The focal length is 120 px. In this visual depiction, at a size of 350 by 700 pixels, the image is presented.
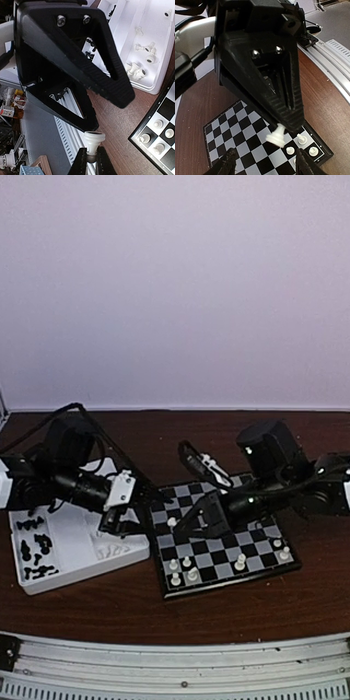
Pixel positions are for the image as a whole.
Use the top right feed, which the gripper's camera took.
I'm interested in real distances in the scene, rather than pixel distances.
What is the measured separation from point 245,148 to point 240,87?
21.6cm

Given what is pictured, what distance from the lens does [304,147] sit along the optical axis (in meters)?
0.210

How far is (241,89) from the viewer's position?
0.103 meters

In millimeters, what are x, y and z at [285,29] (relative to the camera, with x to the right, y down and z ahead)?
(19, -48, 92)

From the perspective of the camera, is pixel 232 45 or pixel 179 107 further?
pixel 179 107

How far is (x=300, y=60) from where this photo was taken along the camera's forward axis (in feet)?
1.269

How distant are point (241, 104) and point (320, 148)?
0.250m

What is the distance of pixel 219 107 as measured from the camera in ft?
1.389

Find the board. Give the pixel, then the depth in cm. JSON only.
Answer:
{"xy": [228, 127], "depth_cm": 32.6}

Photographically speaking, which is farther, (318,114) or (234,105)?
(234,105)

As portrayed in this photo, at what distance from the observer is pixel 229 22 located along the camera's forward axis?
0.079 metres

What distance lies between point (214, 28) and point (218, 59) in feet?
0.091

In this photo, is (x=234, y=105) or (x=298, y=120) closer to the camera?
(x=298, y=120)

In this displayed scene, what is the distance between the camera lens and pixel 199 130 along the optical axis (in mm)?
397

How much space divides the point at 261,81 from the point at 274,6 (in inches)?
2.16

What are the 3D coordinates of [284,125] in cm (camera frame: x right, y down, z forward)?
(1.6, 2.8, 8.7)

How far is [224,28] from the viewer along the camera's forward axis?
0.270 feet

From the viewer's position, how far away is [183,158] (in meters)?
0.346
